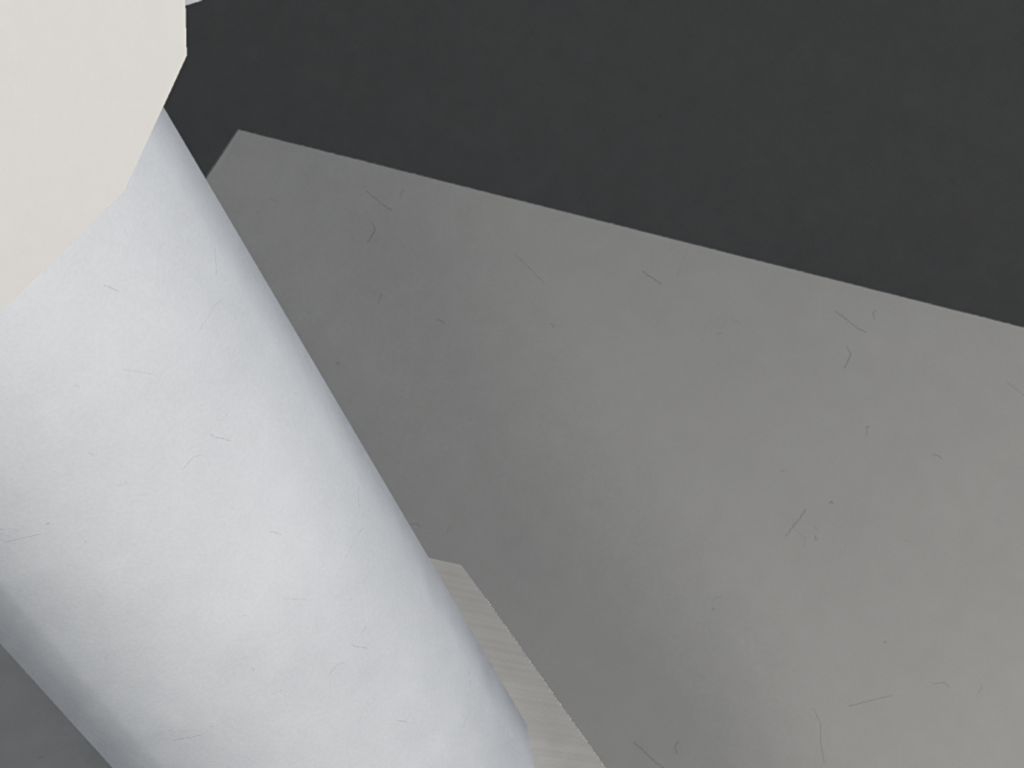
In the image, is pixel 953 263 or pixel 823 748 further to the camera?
pixel 953 263

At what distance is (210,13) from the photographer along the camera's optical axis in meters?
2.010

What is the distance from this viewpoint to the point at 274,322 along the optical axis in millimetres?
497

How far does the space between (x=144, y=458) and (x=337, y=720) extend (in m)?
0.105

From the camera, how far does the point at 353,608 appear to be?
0.531 m

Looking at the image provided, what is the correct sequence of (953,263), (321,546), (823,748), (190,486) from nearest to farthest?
(190,486), (321,546), (823,748), (953,263)

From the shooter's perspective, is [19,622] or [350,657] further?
[350,657]

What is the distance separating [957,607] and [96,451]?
0.482 meters

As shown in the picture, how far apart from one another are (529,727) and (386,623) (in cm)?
12.0

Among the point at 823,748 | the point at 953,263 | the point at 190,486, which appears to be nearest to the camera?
the point at 190,486

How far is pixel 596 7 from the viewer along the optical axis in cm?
196.4

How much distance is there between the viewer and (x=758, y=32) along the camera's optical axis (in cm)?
192.8

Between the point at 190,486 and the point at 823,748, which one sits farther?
the point at 823,748

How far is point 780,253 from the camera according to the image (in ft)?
5.890

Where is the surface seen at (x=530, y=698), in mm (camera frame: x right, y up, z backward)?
(5, -79, -671)

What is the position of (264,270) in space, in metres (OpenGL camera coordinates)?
(-0.093, 0.043, -1.009)

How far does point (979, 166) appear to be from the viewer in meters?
1.822

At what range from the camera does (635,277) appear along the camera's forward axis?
0.984 m

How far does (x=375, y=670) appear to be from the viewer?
0.548 meters

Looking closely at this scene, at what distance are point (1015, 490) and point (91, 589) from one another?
1.607ft

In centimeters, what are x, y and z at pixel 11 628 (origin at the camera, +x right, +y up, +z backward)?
(-9.4, -4.6, -50.3)

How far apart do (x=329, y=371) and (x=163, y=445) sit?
20.15 inches

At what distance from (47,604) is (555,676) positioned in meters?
0.411
